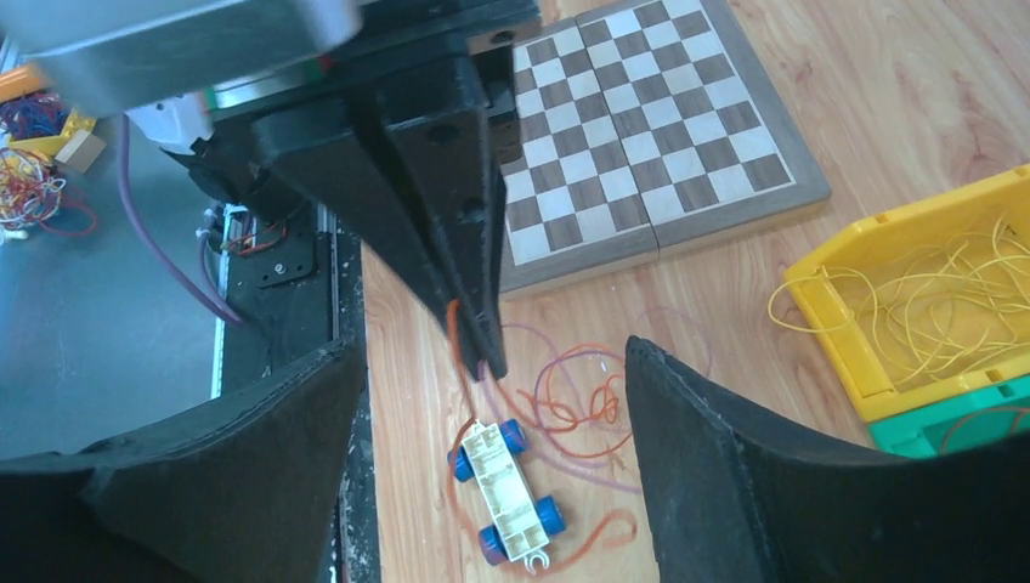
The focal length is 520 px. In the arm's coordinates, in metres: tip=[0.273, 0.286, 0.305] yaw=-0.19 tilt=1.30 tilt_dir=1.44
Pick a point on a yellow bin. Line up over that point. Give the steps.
Yellow bin: at (921, 225)
Spot straight below the gripper: (578, 458)
Offset right in the picture ≈ 0.250 m
Offset up in the picture ≈ 0.140 m
Picture right, in the arm's axes = (cos(yaw), sin(yaw)) = (cos(-0.19), sin(-0.19)) = (0.982, -0.189)
Picture up, in the arm's axes = (-sin(yaw), cos(yaw)) = (0.189, 0.982)
Move = offset right × picture right + offset up × picture up = 0.250 × (0.982, -0.189) + 0.140 × (0.189, 0.982) = (0.272, 0.090) m
Goal = tip + move = (0.273, 0.286) + (0.272, 0.090) = (0.545, 0.376) m
Distance to move = √(0.272² + 0.090²) = 0.287 m
Lined up before moving (within 0.02 m)? 0.287 ≥ 0.02, so no
